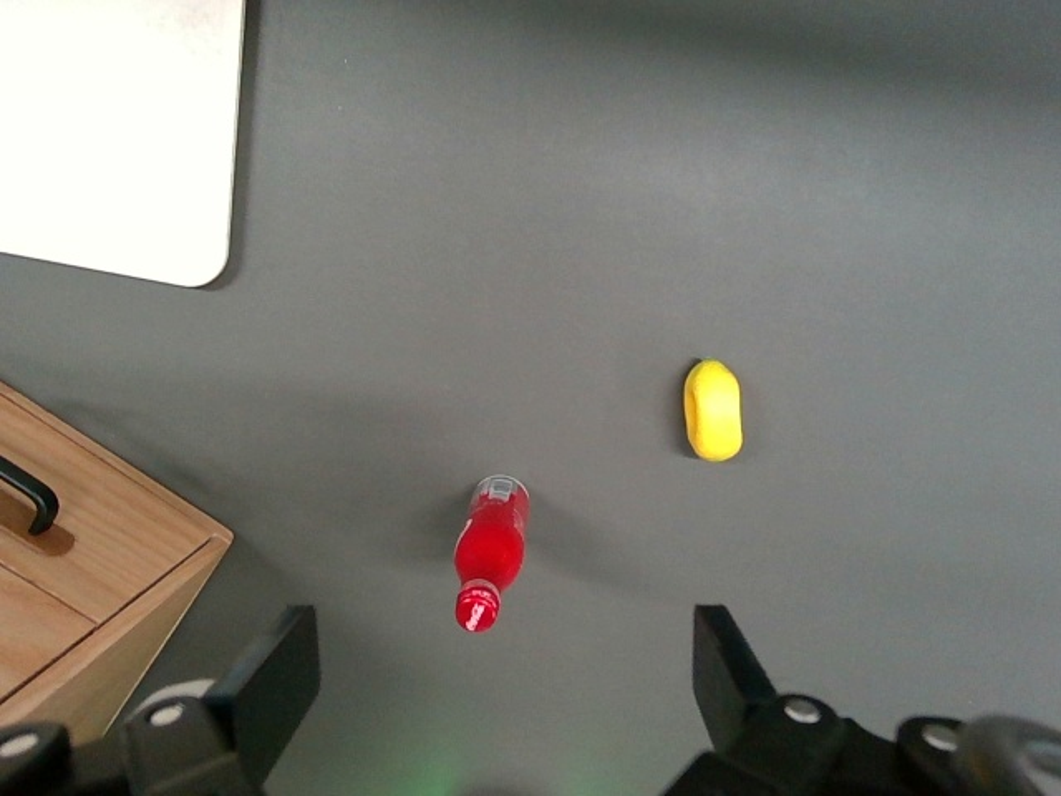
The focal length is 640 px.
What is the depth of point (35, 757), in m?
0.09
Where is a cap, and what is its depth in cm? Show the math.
Pixel: (481, 597)
Opposite edges: (478, 581), (478, 632)
Apparent size = 632 − 581 = 51 px
Real size ≈ 3.3 cm
Distance from the camera = focal length × real size / apparent size = 640 × 3.3 / 51 = 41.4 cm
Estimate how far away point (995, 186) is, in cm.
52.4
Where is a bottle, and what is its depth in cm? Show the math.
Pixel: (488, 556)
Opposite edges: (455, 550), (522, 557)
Apparent size = √((522 − 455)² + (557 − 550)²) = 67 px
Real size ≈ 5.1 cm
Distance from the camera = focal length × real size / apparent size = 640 × 5.1 / 67 = 48.7 cm
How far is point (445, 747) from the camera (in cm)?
65.0
